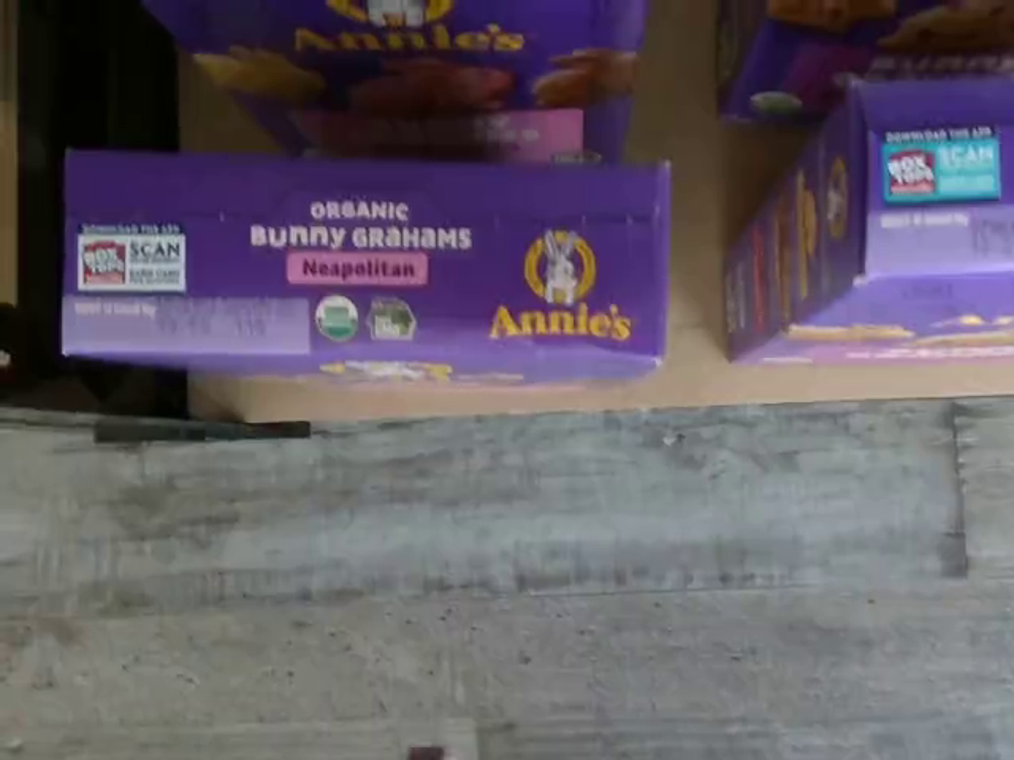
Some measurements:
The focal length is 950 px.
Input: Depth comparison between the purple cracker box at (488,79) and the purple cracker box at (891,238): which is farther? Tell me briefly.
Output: The purple cracker box at (488,79) is farther.
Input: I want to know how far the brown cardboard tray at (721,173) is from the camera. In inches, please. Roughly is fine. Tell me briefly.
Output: Depth: 16 in.
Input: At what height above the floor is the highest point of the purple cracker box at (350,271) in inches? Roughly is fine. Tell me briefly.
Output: Its top is 11 in up.
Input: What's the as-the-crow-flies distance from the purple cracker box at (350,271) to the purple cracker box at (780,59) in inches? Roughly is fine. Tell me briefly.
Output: Just about 8 in.
